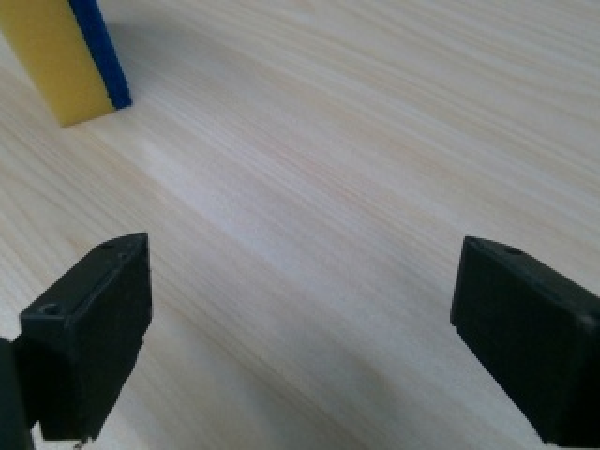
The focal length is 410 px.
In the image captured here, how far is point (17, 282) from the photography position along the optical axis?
136 millimetres

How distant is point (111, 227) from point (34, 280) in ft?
0.10

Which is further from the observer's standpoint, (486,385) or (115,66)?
(115,66)

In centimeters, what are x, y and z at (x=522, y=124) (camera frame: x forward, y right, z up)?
(18.9, 9.7, 4.4)

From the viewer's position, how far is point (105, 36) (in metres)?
0.15

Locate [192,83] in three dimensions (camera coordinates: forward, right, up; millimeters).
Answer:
(190, -51, 68)

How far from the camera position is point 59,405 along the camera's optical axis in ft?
0.20

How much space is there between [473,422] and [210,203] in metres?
0.11

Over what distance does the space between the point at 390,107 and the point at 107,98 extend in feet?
0.41

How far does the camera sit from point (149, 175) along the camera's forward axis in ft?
0.53

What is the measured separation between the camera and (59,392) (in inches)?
2.43

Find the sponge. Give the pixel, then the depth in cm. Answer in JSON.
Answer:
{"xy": [62, 57], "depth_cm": 14.6}

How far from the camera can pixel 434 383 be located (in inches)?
5.19

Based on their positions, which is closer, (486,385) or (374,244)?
(486,385)

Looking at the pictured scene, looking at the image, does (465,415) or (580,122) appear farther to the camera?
(580,122)

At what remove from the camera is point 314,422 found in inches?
4.86

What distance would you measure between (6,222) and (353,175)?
13.8 cm

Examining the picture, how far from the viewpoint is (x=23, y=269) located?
0.14 m
